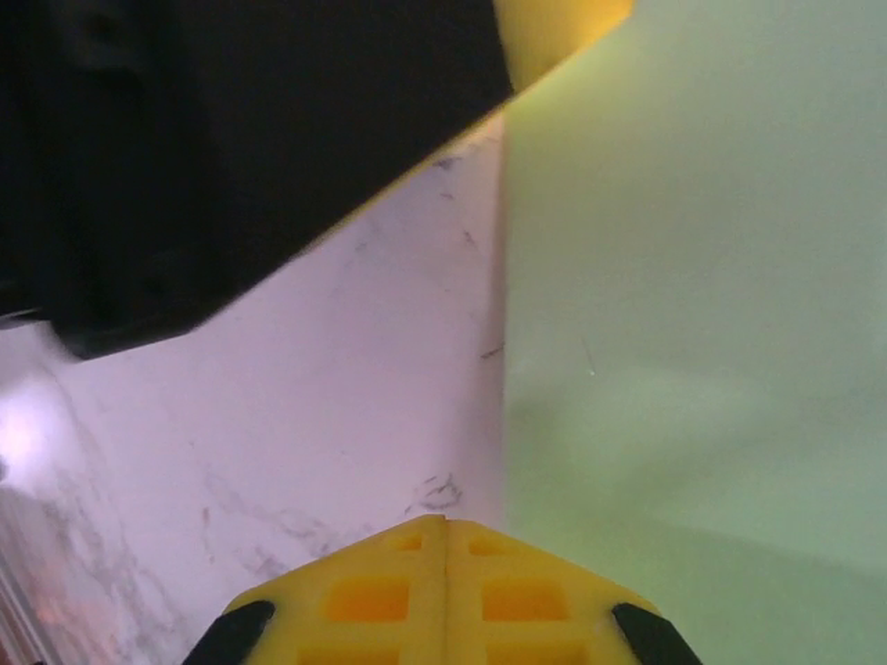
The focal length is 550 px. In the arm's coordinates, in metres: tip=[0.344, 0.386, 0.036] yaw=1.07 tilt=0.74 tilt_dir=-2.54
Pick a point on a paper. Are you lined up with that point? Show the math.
Paper: at (693, 279)
Spot straight below the gripper: (512, 507)
Offset right in the picture: about 0.033 m
Offset up in the picture: about 0.046 m
Picture right, in the arm's axes = (cos(yaw), sin(yaw)) = (cos(1.07), sin(1.07)) = (0.480, 0.877)
Picture up, in the arm's axes = (-sin(yaw), cos(yaw)) = (-0.877, 0.480)
Move = offset right * picture right + offset up * picture up = 0.033 * (0.480, 0.877) + 0.046 * (-0.877, 0.480) = (-0.025, 0.051) m
New position = tip + move = (0.344, 0.386) + (-0.025, 0.051) = (0.319, 0.437) m
Length of the move = sqrt((-0.025)^2 + 0.051^2) = 0.057 m
Lined up (within 0.02 m)? 0.057 >= 0.02, so no
